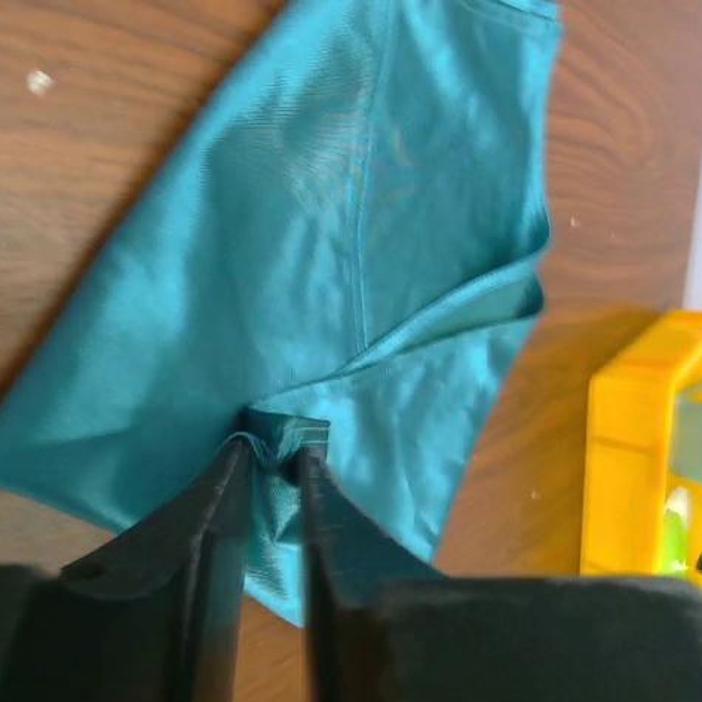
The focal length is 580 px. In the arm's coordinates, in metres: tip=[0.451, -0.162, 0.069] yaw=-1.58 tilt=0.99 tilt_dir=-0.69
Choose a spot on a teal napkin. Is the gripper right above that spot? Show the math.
Teal napkin: at (327, 260)
Spot straight below the gripper: (181, 425)
Gap right in the picture ≈ 0.073 m
Gap up in the picture ≈ 0.052 m
Picture right, in the arm's axes = (cos(yaw), sin(yaw)) = (cos(-1.58), sin(-1.58)) = (-0.009, -1.000)
Picture up, in the arm's axes = (-sin(yaw), cos(yaw)) = (1.000, -0.009)
Move = gap right · picture right + gap up · picture up = 0.073 · (-0.009, -1.000) + 0.052 · (1.000, -0.009) = (0.051, -0.073) m
Target = tip + move = (0.451, -0.162) + (0.051, -0.073) = (0.502, -0.235) m
Distance to move = √(0.051² + (-0.073)²) = 0.089 m
Lined up (within 0.02 m)? 0.089 ≥ 0.02, so no
